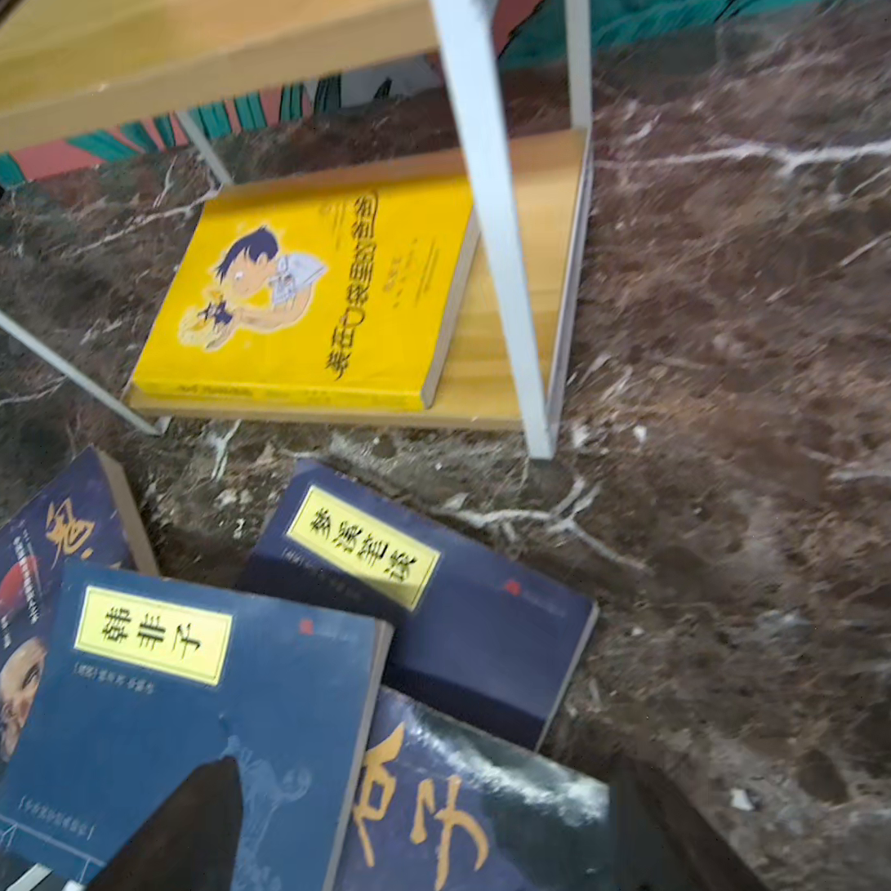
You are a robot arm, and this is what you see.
**Question:** Suppose the picture were reflected as in a mirror. Where would the gripper sit relative to the navy book at <187, 691>, right or left?
**Answer:** left

**Question:** Would a gripper moving from the purple book at <450, 836> to the navy book at <187, 691> need to go leftward in the frame?
**Answer:** yes

**Question:** Viewed upside down, would the purple book at <450, 836> look lower in the photo than the navy book at <187, 691>?
**Answer:** no

